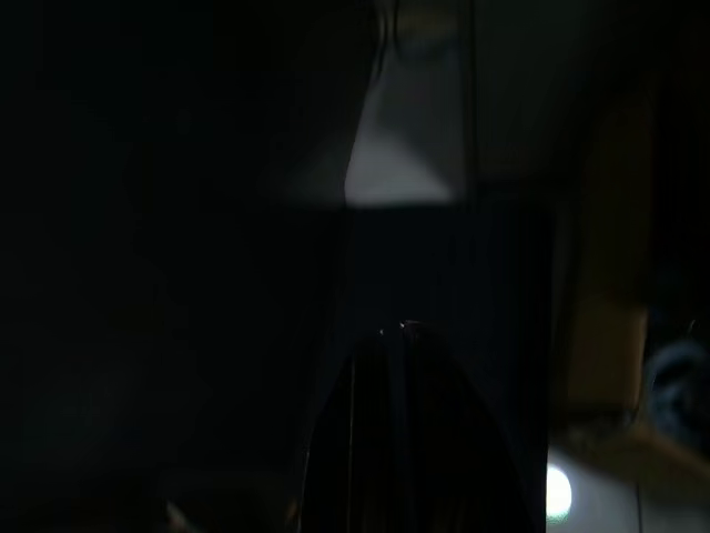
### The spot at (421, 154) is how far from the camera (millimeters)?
Maybe 802 millimeters.

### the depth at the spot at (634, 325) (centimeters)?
About 44.7 centimeters.

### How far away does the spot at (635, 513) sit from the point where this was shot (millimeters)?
Close to 632 millimeters.

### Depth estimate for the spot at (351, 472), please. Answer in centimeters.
Roughly 6.6 centimeters.

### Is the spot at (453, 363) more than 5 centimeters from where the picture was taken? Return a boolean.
True

